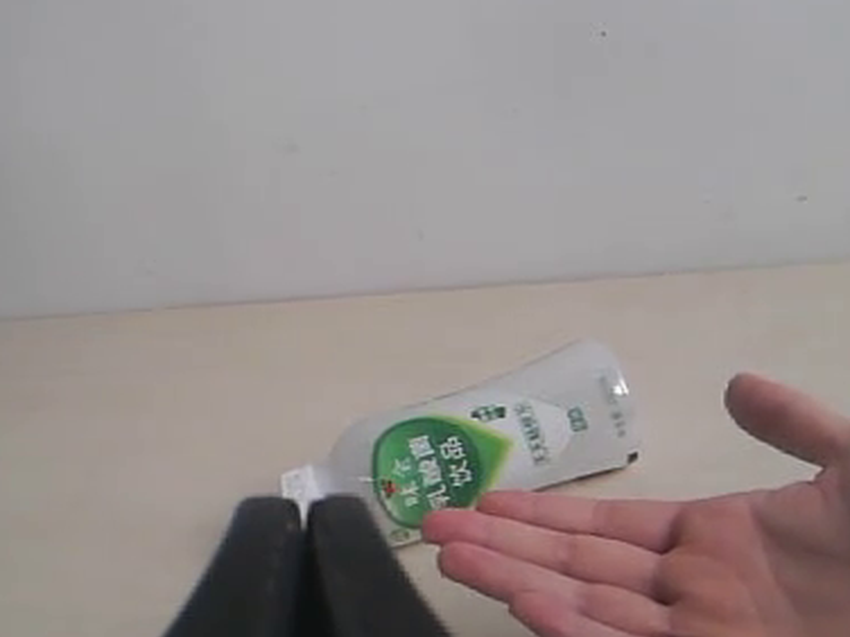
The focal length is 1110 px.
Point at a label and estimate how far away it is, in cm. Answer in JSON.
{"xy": [432, 464], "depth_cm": 52.6}
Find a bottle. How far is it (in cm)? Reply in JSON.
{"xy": [550, 423], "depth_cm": 52.8}
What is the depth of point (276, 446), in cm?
68.0
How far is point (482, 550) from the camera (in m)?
0.350
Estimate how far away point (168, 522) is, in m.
0.641
